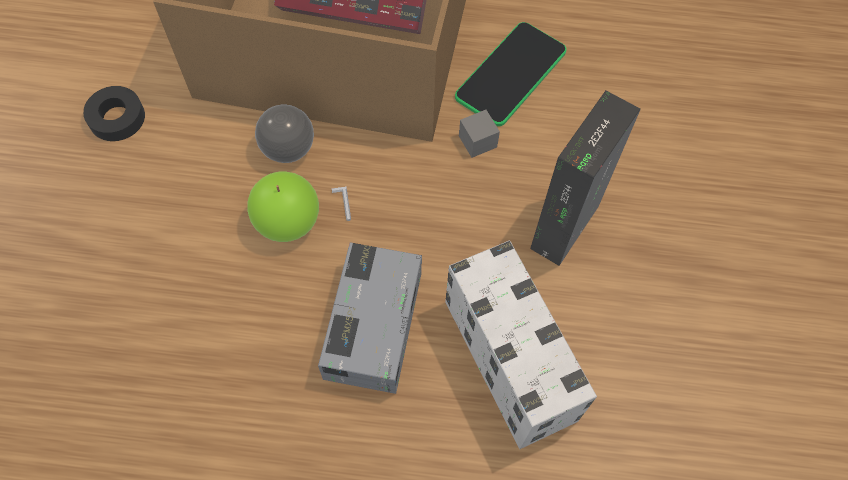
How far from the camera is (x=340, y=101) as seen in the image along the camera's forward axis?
95.4cm

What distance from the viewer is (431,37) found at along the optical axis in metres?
1.056

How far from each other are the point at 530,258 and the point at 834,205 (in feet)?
1.194

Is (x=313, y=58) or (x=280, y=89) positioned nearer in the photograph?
(x=313, y=58)

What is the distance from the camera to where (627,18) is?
107.8 cm

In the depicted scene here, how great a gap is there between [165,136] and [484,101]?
0.385 metres

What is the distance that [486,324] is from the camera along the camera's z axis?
787 millimetres

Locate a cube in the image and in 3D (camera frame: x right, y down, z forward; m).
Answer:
[479,133], at (0.064, -0.123, 0.957)

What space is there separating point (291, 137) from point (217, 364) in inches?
10.24

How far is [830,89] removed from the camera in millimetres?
1033

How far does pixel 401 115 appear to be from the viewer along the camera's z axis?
3.132 feet

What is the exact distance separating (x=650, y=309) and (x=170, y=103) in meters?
0.615

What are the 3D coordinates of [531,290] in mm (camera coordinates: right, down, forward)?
(104, 49, 803)

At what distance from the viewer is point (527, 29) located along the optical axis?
105.7 centimetres

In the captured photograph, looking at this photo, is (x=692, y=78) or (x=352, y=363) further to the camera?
(x=692, y=78)

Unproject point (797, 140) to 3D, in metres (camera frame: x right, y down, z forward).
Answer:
(0.450, -0.120, 0.999)

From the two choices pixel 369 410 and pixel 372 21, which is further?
pixel 372 21

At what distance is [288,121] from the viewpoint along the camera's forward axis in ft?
3.029
